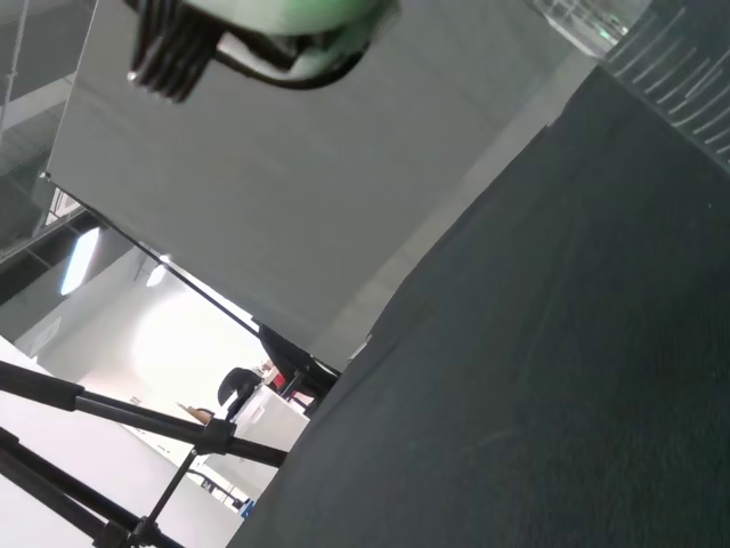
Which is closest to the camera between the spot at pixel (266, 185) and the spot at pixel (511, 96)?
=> spot at pixel (511, 96)
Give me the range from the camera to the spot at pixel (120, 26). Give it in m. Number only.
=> 1.95
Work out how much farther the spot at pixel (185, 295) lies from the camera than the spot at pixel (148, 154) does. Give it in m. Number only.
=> 5.93
